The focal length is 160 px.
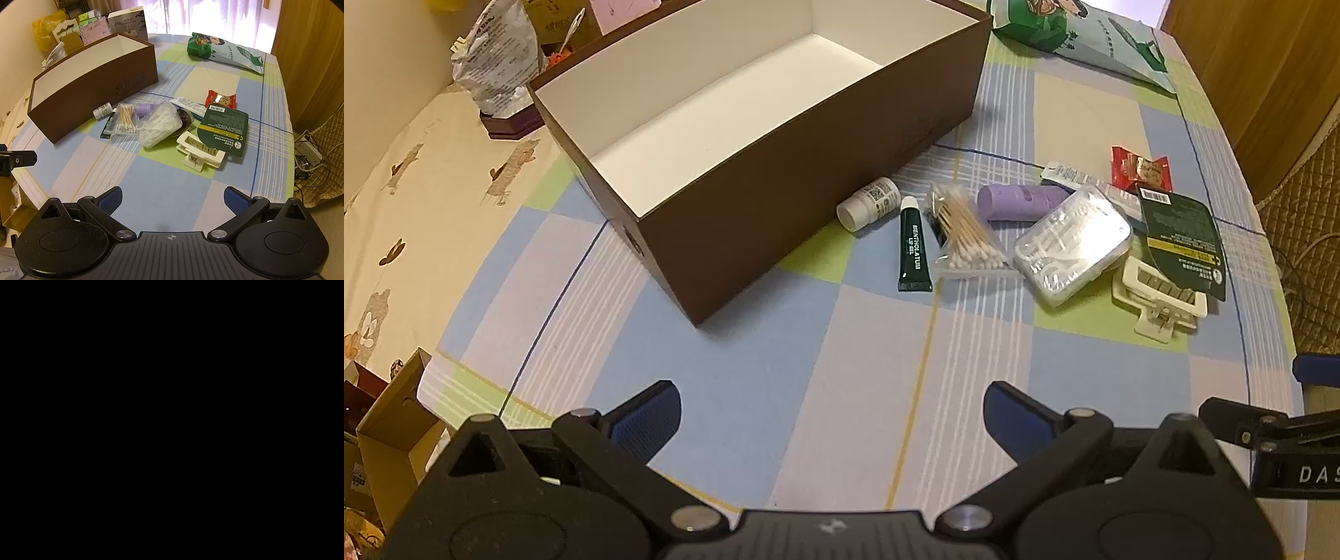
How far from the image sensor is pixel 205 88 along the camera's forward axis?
1.322 feet

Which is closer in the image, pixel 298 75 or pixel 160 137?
pixel 160 137

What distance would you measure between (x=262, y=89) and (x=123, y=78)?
389 millimetres

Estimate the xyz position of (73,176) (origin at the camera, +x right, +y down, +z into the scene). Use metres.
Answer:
(-0.207, 0.058, 0.290)

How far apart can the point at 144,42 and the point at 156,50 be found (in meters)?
0.219

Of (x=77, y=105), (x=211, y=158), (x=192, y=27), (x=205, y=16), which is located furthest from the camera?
(x=192, y=27)

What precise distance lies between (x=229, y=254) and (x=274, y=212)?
51 millimetres

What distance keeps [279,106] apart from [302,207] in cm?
39.5

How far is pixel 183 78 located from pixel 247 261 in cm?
46.2

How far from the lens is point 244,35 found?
3.547 feet

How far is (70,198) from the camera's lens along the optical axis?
264 mm

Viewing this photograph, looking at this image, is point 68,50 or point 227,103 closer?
point 227,103

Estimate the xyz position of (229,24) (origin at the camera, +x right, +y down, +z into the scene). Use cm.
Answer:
(52.5, -112.7, 106.0)

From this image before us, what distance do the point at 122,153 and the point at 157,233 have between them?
27.1cm

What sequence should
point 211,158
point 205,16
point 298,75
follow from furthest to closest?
point 205,16 → point 298,75 → point 211,158

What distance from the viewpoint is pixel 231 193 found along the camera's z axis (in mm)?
120

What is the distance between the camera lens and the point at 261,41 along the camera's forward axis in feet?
3.355

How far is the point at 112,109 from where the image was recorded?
0.388 m

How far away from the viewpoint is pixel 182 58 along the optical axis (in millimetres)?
502

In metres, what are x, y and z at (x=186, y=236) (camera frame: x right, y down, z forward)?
(0.006, 0.035, 0.057)

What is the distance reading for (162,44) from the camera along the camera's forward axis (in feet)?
1.899

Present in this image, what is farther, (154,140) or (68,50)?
(68,50)

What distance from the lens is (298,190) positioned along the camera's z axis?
1.684 ft
